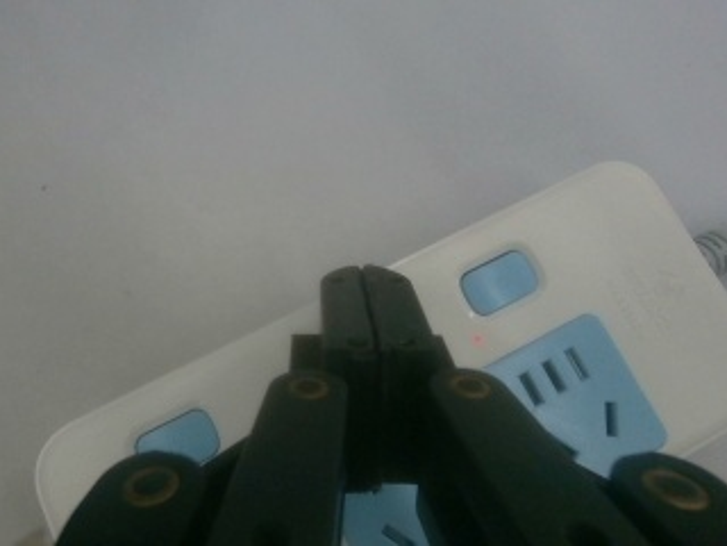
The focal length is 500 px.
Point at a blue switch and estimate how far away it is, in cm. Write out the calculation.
Position in the image: (500, 280)
Opposite edges: (466, 299), (531, 266)
Size in the image = sqrt((531 - 466)**2 + (299 - 266)**2) = 73 px
Real size ~ 1.8 cm
Depth = focal length * real size / size in the image = 500 * 1.8 / 73 = 12.3 cm
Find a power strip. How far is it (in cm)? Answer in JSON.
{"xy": [573, 296], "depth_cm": 11.8}
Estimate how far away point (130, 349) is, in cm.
14.4
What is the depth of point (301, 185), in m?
0.154
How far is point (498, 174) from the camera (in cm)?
15.6
